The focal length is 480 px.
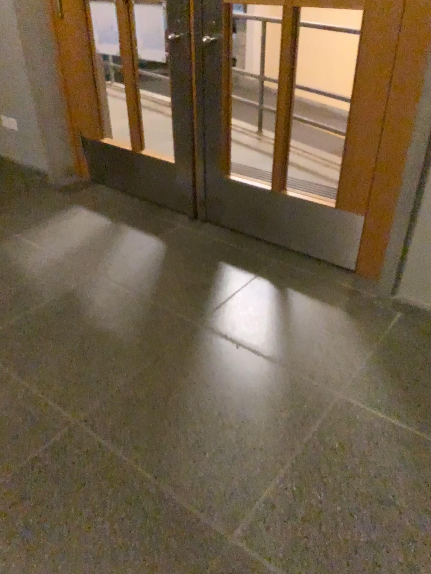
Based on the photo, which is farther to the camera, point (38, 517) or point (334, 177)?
point (334, 177)

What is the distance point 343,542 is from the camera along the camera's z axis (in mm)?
1342

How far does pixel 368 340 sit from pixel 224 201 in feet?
3.98

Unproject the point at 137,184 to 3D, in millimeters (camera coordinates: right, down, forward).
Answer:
(-516, -645, 3205)

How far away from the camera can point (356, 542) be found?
1.34m

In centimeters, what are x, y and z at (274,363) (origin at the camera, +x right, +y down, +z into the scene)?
(24, 33, 194)

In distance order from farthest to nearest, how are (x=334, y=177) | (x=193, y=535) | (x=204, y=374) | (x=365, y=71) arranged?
(x=334, y=177) > (x=365, y=71) > (x=204, y=374) > (x=193, y=535)

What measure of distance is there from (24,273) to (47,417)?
103 cm

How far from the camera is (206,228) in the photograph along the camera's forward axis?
9.51ft

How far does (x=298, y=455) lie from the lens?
62.2 inches

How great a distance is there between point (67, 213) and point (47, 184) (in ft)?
1.71

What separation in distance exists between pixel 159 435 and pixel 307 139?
2887 mm

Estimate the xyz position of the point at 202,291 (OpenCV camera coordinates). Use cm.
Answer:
(-6, 5, 236)

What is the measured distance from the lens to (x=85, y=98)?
317 centimetres

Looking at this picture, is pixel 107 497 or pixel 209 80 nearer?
pixel 107 497

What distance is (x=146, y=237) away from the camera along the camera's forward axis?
282 cm

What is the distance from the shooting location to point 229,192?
277 cm

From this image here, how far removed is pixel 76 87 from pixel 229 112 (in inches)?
46.6

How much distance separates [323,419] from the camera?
1703mm

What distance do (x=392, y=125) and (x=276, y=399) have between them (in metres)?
1.21

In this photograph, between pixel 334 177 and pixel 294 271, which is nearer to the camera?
pixel 294 271

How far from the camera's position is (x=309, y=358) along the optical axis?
6.43ft

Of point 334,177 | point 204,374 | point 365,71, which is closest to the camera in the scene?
point 204,374
